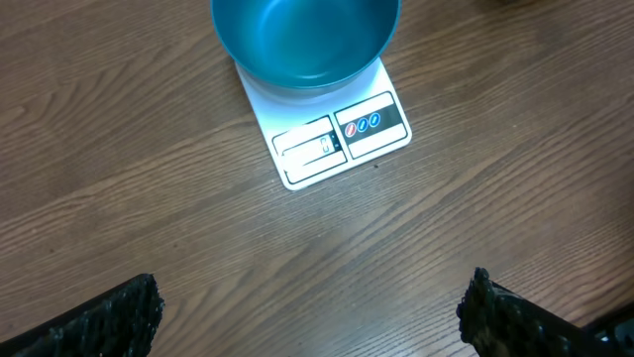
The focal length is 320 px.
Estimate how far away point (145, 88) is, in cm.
37.6
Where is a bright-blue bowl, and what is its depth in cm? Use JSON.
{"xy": [302, 43], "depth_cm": 34.2}
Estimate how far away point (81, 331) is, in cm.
6.6
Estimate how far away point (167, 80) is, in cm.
37.7
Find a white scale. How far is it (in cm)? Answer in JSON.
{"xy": [338, 128], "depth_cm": 35.0}
